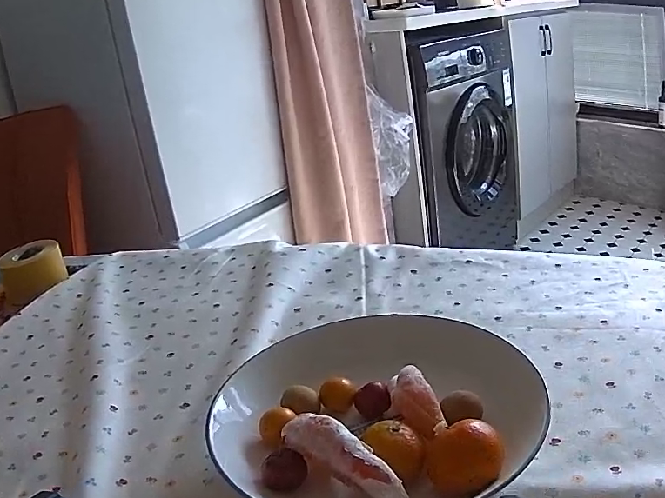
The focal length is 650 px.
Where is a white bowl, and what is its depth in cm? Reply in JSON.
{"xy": [457, 355], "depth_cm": 43.7}
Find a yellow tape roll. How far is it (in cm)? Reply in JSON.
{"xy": [31, 268], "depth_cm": 71.7}
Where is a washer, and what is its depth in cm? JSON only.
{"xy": [462, 80], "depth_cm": 183.1}
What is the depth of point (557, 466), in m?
0.360
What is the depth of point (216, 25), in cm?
120.3
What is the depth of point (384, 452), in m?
0.358
